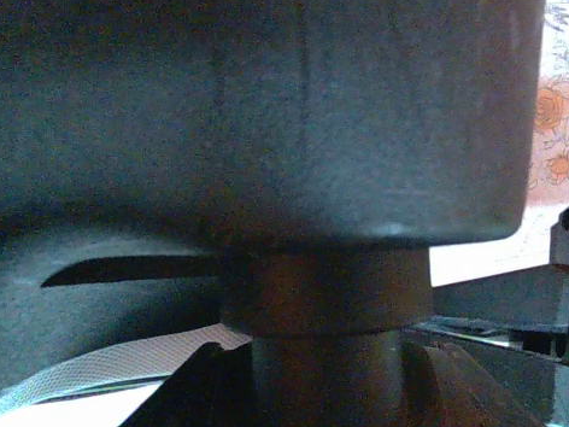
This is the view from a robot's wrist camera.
Operator: Is the surface at [151, 173] at less than 0.1 m from the camera?
Robot: Yes
Operator: Is the surface at [403, 153] at less than 0.07 m from the camera?
Robot: Yes
Operator: Is the surface at [415, 370] at less than 0.2 m from the camera?
Robot: Yes
